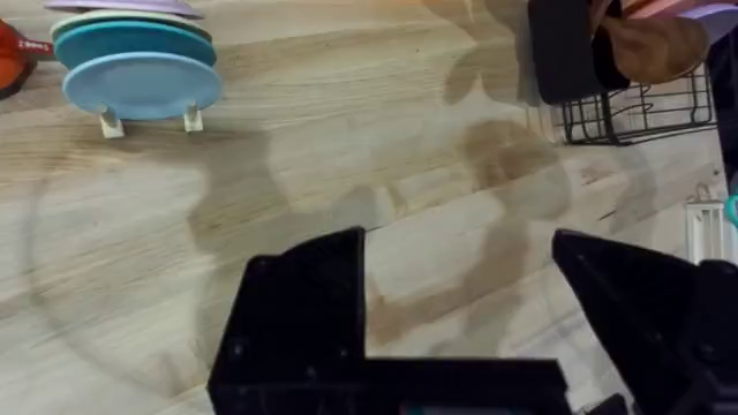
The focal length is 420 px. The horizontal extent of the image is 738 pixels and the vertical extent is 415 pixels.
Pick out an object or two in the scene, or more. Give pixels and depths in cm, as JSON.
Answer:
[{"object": "rack", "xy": [629, 110], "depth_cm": 68.6}]

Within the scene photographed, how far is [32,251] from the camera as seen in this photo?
36.3cm

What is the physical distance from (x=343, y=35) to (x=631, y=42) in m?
0.301

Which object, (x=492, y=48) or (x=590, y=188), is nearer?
(x=492, y=48)

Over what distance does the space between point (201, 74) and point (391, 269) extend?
11.67 inches

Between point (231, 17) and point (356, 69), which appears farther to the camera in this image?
point (356, 69)

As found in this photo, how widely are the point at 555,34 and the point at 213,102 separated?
0.411 meters

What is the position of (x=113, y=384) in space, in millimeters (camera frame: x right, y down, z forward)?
(-232, 159, 387)

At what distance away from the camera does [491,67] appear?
0.571 metres

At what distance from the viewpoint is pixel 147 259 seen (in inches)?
15.72

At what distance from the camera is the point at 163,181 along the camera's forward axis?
406mm

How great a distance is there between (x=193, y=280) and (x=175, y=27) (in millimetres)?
234

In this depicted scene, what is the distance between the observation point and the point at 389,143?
1.661 feet

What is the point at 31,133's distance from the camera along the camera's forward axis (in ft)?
1.195

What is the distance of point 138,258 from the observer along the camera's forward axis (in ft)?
1.301

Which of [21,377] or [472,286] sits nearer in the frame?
[21,377]

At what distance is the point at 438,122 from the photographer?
0.535 meters

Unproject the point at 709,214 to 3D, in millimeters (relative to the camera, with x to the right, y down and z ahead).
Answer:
(603, 6, 735)
